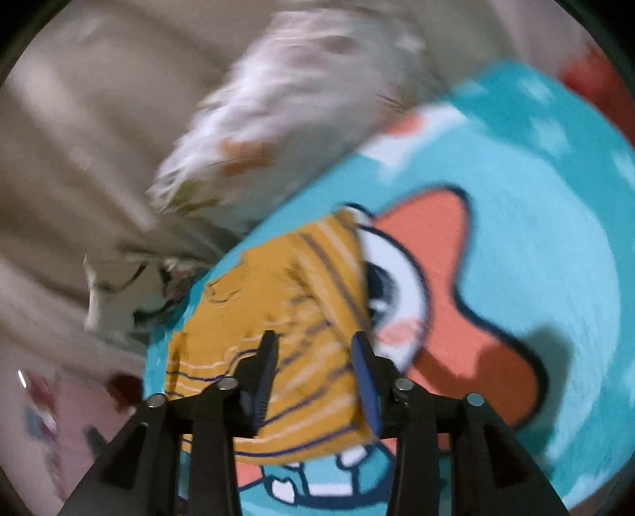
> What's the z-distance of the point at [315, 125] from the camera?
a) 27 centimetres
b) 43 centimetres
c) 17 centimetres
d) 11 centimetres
a
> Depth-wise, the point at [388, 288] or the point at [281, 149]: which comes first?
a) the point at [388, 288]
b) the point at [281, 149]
a
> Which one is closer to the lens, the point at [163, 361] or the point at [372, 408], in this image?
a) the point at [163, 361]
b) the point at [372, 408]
b
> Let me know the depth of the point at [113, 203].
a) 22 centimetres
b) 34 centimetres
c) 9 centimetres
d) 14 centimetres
b
